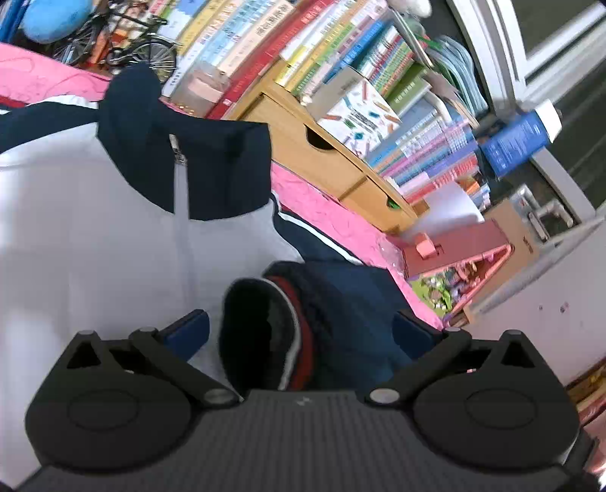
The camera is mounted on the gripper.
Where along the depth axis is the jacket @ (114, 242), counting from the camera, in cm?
13.6 cm.

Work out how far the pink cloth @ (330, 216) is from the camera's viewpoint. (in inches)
16.6 in.

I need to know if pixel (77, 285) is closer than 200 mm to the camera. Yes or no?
Yes.

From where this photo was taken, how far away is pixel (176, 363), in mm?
70 mm.

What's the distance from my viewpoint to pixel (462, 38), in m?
0.443 m.

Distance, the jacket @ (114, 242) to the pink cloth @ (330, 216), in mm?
326 mm.

